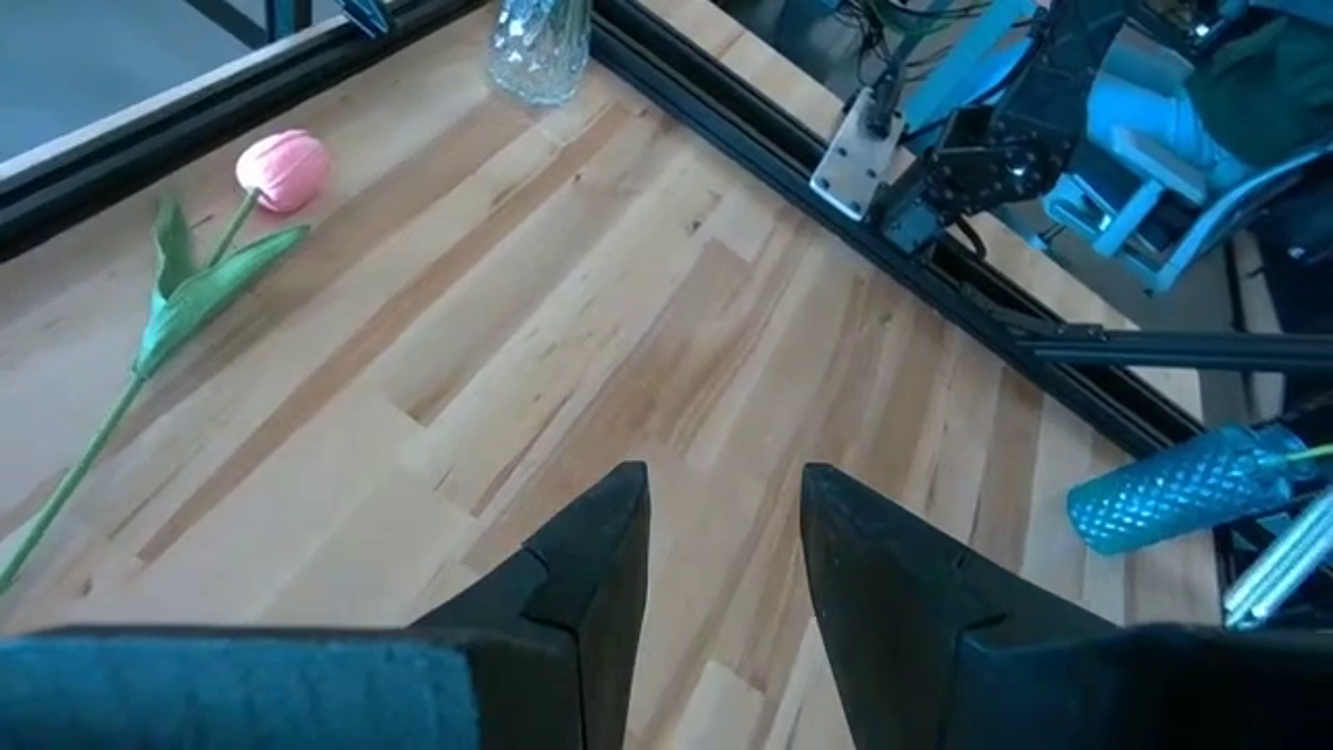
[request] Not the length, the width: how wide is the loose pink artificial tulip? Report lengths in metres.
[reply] 0.042m
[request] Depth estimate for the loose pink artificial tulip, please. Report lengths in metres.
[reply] 0.339m
